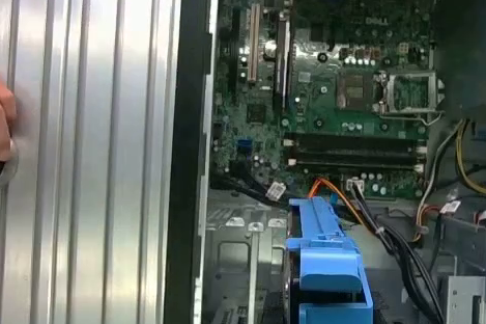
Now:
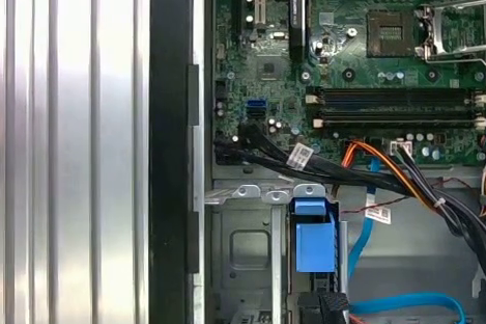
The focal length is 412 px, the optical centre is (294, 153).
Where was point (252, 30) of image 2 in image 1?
[244, 84]
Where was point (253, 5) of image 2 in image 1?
[246, 64]
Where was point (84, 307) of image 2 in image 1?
[96, 296]
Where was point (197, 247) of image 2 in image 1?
[199, 259]
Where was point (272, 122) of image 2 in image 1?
[256, 158]
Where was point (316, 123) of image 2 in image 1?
[291, 161]
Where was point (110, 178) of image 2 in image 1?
[123, 193]
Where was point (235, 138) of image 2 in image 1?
[227, 169]
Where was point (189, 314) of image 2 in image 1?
[191, 305]
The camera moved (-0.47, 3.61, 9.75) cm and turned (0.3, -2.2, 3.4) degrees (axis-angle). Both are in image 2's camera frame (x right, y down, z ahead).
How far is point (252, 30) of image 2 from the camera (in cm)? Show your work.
Same point in image 1: (244, 84)
Lens distortion: small
Without the rotation = (244, 84) rotated by (-0.3, 2.2, -3.4) degrees = (256, 89)
Parallax in y = 89 - 30 = 59 px
Pixels from centre = 89 - 153 = -64 px
Depth = (focal length × move down - pixels from centre × move ahead) / parallax = (412 × 3.61 - (-64) × 9.75) / 59 = (1487.32 - (-624)) / 59 = 2111.32 / 59 = 35.8 cm
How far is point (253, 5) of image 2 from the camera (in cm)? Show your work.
Same point in image 1: (246, 64)
Lens distortion: small
Without the rotation = (246, 64) rotated by (-0.3, 2.2, -3.4) degrees = (257, 69)
Parallax in y = 69 - 5 = 64 px
Pixels from centre = 69 - 153 = -84 px
Depth = (focal length × move down - pixels from centre × move ahead) / parallax = (412 × 3.61 - (-84) × 9.75) / 64 = (1487.32 - (-819)) / 64 = 2306.32 / 64 = 36.0 cm
